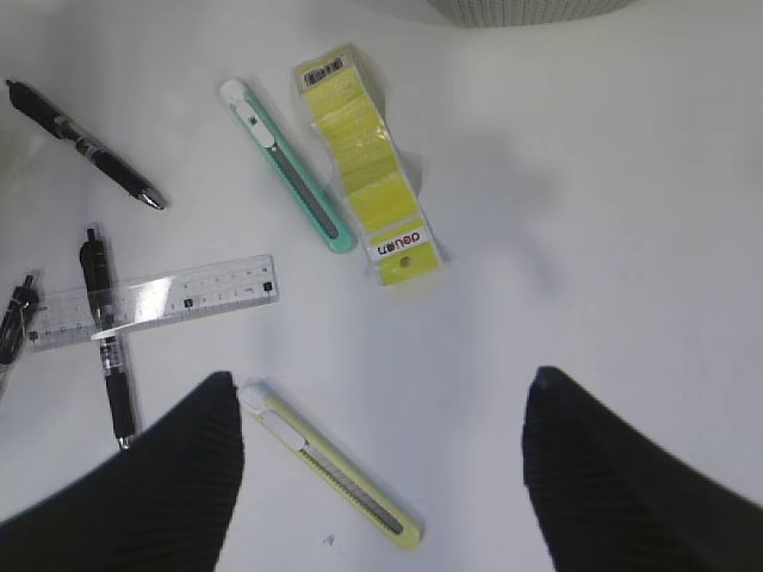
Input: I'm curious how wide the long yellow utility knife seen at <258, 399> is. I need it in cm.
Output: 1.6cm.
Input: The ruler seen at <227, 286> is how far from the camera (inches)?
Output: 14.1in.
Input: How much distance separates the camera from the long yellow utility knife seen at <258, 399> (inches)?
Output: 13.3in.
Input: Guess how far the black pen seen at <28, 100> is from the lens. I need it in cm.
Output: 38.8cm.
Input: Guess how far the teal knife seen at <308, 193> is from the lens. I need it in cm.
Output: 34.8cm.
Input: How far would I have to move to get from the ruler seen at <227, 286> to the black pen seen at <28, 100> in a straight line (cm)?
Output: 18.6cm.
